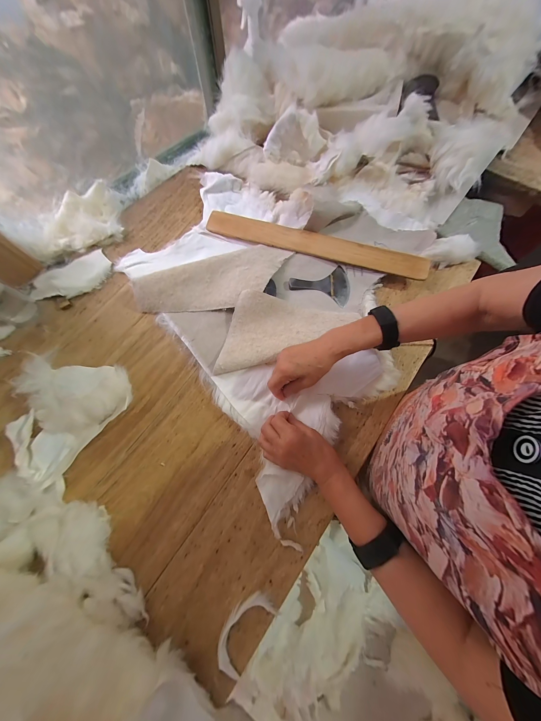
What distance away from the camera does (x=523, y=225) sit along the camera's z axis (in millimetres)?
599

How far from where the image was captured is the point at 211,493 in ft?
1.212

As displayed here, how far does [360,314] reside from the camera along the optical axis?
1.519 ft

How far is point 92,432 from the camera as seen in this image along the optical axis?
393 millimetres

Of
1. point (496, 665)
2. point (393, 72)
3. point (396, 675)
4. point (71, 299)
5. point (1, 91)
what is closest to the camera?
point (496, 665)

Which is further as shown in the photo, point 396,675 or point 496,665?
point 396,675

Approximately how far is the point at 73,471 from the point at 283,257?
1.857ft

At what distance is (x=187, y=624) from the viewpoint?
1.021 feet

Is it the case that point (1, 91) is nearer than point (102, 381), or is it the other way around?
point (102, 381)

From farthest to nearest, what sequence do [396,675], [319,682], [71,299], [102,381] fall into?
[396,675] → [319,682] → [71,299] → [102,381]

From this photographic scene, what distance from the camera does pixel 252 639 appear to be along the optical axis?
0.305 metres

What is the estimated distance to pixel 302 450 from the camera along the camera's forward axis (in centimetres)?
32.7

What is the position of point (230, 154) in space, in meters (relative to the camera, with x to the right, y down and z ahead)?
(-0.111, -0.567, 0.633)

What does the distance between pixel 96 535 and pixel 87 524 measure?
2.2 cm

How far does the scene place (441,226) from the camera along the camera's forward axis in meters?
0.565

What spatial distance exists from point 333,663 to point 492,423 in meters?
1.122

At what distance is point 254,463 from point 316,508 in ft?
0.388

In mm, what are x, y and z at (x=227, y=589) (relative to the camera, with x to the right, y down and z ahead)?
(-61, 323, 324)

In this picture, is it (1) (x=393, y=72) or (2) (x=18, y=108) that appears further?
(2) (x=18, y=108)

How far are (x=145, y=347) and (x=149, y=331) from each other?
37mm

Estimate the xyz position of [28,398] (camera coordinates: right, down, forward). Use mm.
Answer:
(-410, 64, 389)

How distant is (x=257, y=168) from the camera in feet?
1.989

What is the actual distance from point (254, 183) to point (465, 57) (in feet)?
1.833
